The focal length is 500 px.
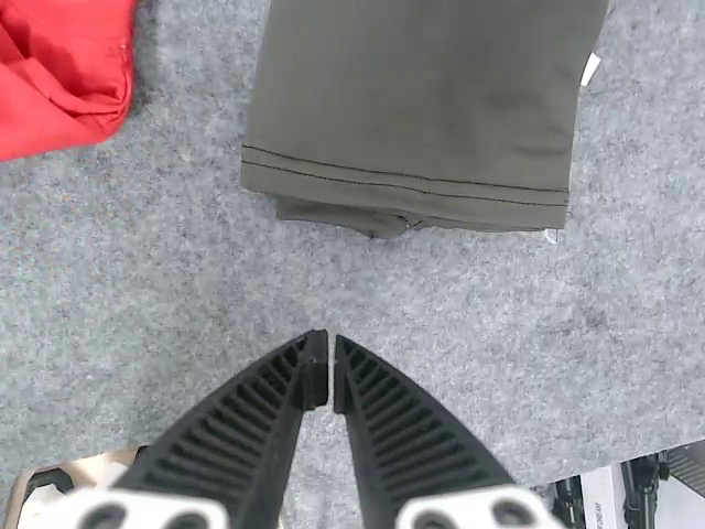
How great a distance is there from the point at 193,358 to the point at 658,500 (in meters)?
1.15

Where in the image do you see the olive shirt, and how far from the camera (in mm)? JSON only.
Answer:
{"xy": [429, 110], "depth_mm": 235}

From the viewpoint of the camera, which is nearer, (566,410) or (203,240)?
(203,240)

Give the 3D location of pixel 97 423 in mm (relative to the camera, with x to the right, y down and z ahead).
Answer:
(-139, 83, 260)

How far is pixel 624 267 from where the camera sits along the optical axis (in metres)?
0.29

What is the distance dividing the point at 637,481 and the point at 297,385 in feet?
3.85

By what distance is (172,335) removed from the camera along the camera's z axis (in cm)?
25.8

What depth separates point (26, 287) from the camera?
0.24 meters

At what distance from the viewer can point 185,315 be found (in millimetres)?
257

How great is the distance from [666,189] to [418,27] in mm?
174

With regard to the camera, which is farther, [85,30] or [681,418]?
[681,418]

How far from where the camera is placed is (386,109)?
23.3 centimetres

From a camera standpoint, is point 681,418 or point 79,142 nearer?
point 79,142

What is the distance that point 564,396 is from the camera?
12.02 inches

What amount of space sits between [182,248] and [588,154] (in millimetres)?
224

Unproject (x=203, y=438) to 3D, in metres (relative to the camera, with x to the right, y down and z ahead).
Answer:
(-0.029, 0.031, 0.090)

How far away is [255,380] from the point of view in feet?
0.36

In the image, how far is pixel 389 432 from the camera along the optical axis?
9.6 centimetres
